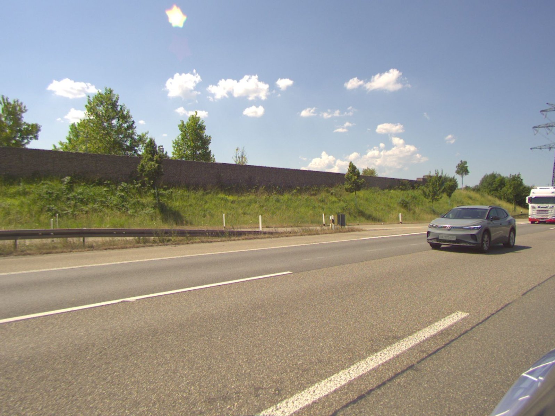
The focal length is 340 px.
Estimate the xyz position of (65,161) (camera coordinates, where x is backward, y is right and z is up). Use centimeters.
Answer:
(-2586, -1656, 351)

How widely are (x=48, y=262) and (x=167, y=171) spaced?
22319 mm

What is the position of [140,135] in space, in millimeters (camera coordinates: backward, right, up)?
(-35119, -14360, 7317)

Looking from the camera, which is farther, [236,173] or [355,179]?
[355,179]

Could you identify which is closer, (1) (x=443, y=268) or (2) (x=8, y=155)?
(1) (x=443, y=268)

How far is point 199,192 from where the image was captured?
100ft

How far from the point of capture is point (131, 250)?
1140cm

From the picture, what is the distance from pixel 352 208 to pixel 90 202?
2625 cm

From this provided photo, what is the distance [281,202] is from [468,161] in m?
49.4

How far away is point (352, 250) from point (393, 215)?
102 ft

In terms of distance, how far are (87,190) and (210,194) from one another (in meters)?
9.98

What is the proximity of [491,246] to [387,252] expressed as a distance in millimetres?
3889

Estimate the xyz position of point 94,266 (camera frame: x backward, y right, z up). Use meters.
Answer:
(-8.27, -4.52, -1.39)

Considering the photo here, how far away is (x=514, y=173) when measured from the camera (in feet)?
211

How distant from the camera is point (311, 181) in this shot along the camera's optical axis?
1607 inches

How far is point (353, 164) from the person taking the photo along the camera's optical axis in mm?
39096

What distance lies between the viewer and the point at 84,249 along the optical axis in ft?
36.6

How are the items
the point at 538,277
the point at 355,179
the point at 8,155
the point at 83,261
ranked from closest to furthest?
the point at 538,277 < the point at 83,261 < the point at 8,155 < the point at 355,179

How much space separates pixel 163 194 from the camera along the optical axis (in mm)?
28487

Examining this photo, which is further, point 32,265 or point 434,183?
point 434,183

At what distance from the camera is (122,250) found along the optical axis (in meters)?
11.4

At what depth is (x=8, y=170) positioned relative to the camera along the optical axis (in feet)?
78.4

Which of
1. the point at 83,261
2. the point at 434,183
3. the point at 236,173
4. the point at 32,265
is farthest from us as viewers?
the point at 434,183
